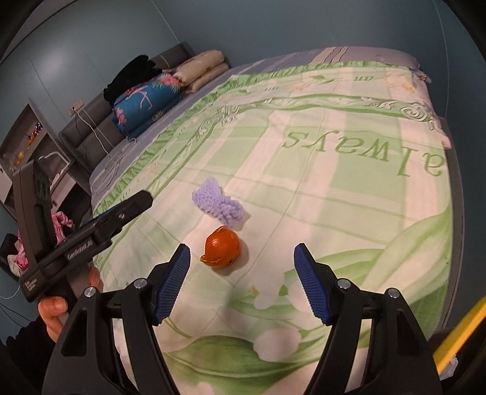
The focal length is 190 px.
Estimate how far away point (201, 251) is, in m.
0.295
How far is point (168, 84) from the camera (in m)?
1.257
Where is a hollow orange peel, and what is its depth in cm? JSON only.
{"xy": [222, 248], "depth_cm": 23.7}
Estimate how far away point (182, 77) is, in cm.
134.3
